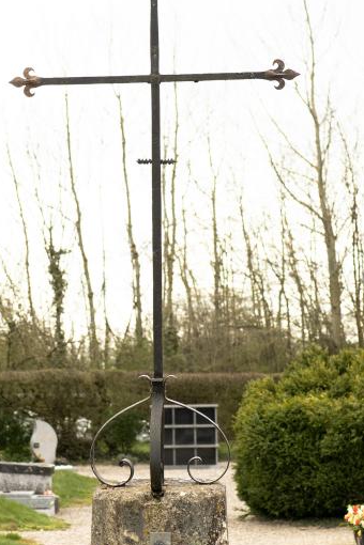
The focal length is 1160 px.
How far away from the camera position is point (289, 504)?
17144 millimetres

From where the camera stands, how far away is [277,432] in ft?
55.6

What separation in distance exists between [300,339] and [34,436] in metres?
10.7

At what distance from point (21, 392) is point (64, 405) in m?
1.12

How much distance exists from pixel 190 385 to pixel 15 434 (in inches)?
182

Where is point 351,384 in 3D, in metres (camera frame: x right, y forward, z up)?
(2.59, 17.78, -1.71)

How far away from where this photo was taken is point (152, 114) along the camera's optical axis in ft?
19.6

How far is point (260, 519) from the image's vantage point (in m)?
17.8

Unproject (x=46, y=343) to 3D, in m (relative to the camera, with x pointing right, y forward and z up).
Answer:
(-3.82, 32.64, -2.01)

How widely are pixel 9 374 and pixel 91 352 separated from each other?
513 centimetres

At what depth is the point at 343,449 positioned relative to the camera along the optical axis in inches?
655

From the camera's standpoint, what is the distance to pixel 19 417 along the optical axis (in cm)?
2792

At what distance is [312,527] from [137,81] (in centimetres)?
1191

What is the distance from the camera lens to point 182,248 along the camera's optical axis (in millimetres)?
33834

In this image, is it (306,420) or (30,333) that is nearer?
(306,420)

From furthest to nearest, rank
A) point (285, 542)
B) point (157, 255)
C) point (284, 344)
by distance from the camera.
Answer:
point (284, 344) → point (285, 542) → point (157, 255)

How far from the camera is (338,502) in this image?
17.0m

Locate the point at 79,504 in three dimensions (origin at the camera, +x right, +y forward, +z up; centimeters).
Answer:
(-188, 2129, -428)

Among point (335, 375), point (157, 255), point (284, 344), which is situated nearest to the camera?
point (157, 255)

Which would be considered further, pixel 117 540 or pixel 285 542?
pixel 285 542

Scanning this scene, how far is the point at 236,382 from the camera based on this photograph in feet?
96.3

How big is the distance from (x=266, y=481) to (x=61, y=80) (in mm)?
12153

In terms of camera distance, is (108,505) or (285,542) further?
(285,542)
